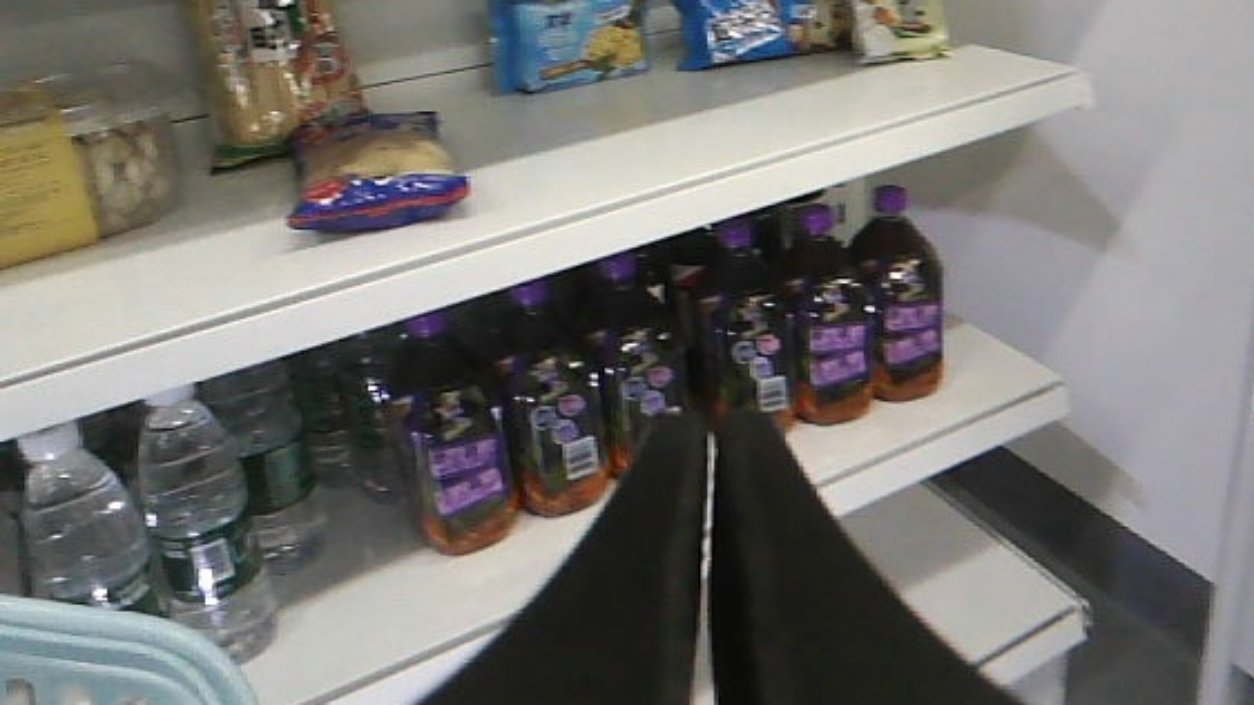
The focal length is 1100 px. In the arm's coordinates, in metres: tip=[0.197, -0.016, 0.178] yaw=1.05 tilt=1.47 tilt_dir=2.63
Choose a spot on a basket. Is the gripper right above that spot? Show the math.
Basket: at (121, 699)
Spot straight below the gripper: below the picture
Gap right in the picture ≈ -0.189 m
Gap up in the picture ≈ 0.146 m
Picture right, in the arm's axes = (cos(yaw), sin(yaw)) = (cos(1.05), sin(1.05)) = (0.498, 0.867)
Picture up, in the arm's axes = (-sin(yaw), cos(yaw)) = (-0.867, 0.498)
Move = gap right * picture right + gap up * picture up = -0.189 * (0.498, 0.867) + 0.146 * (-0.867, 0.498) = (-0.221, -0.091) m
Goal = tip + move = (0.197, -0.016) + (-0.221, -0.091) = (-0.024, -0.107) m
Distance to move = sqrt((-0.221)^2 + (-0.091)^2) = 0.239 m
Lined up (within 0.02 m)? 0.239 >= 0.02, so no
